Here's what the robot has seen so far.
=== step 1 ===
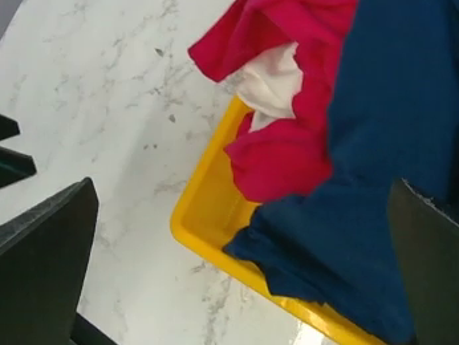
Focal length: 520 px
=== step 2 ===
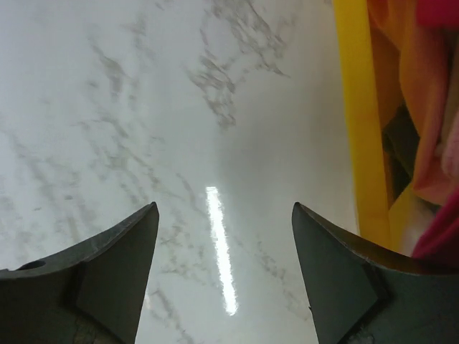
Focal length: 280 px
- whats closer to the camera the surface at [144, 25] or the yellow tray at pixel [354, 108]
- The yellow tray at pixel [354, 108]
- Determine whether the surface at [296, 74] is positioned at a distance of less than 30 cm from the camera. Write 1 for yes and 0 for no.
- 1
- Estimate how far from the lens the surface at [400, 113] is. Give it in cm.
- About 16.3 cm
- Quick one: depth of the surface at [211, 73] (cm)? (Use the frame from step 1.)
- About 39.7 cm
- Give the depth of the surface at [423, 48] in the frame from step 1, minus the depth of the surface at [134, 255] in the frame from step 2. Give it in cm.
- 14.9 cm
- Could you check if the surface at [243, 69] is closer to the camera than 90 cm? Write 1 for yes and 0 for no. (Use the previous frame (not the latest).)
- 1
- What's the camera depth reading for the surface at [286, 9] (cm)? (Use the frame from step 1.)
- About 30.4 cm
